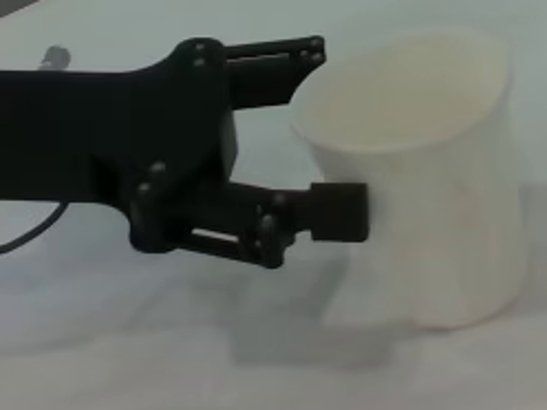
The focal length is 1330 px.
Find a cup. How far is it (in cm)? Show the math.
Pixel: (406, 117)
Opposite edges: (395, 40), (423, 328)
Size in the image = sqrt((423 - 395)^2 + (328 - 40)^2) = 289 px
True size: about 9.9 cm
Depth = focal length * true size / size in the image = 1330 * 9.9 / 289 = 45.6 cm
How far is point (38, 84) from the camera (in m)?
0.439
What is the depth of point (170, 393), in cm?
46.2
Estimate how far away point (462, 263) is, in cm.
43.4
